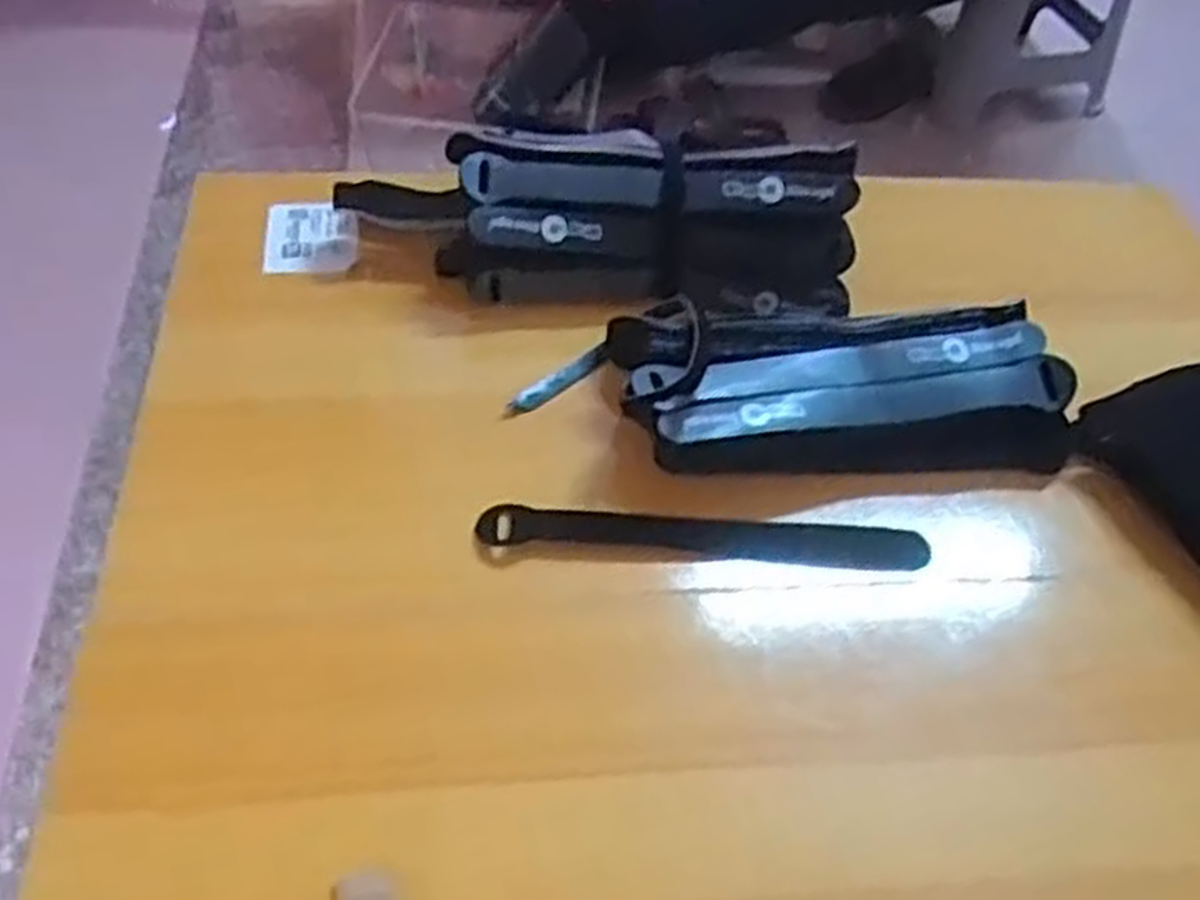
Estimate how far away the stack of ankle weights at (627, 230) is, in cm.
56.1
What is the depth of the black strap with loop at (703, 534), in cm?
47.4
